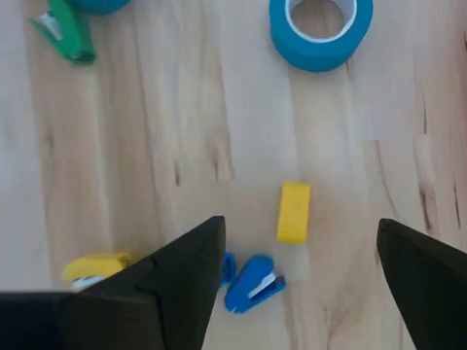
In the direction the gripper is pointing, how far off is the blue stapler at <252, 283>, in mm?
62mm.
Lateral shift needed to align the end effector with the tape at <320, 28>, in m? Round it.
0.02m right.
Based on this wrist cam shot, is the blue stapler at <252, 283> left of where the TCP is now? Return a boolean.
True
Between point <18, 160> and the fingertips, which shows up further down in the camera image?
The fingertips.
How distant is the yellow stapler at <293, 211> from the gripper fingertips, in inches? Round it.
3in.
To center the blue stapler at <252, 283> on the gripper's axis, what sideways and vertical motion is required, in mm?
23mm left, 74mm down.
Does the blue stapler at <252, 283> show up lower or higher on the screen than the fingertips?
Lower.
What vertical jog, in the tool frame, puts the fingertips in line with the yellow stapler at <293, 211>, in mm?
31mm down.
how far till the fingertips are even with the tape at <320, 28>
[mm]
134mm.
